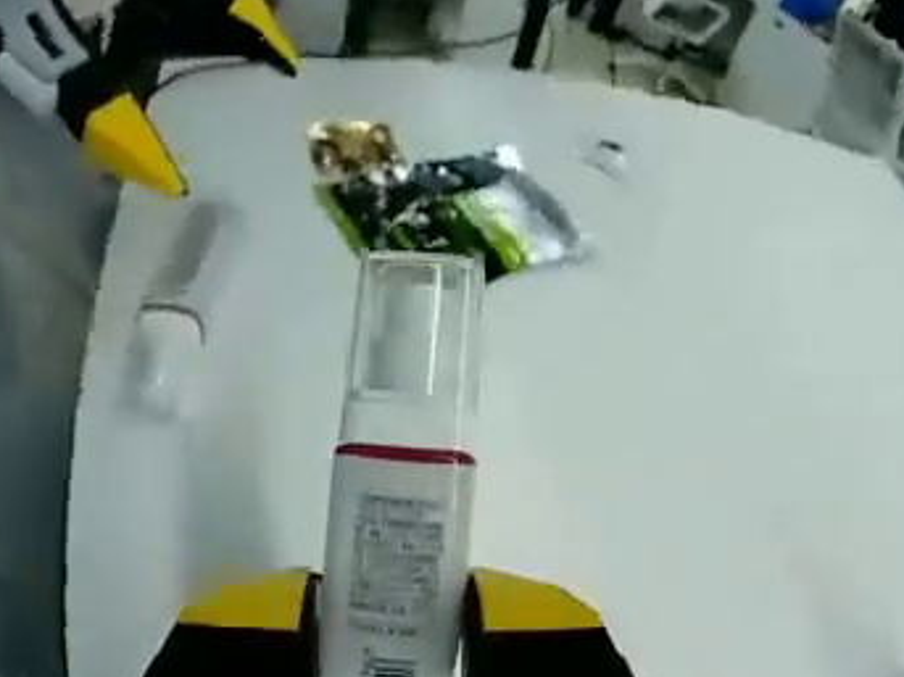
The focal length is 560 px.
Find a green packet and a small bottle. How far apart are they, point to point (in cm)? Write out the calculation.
Green packet: at (473, 204), depth: about 34.7 cm
Small bottle: at (396, 546), depth: about 9.8 cm
Gap across the image: about 12.8 cm
Depth gap = 34.7 - 9.8 = 24.9 cm
Straight-line distance = sqrt(gap across the image^2 + depth gap^2) = sqrt(12.8^2 + 24.9^2) = 28.0 cm
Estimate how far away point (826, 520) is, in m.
0.23
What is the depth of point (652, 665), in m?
0.18
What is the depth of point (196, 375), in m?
0.24
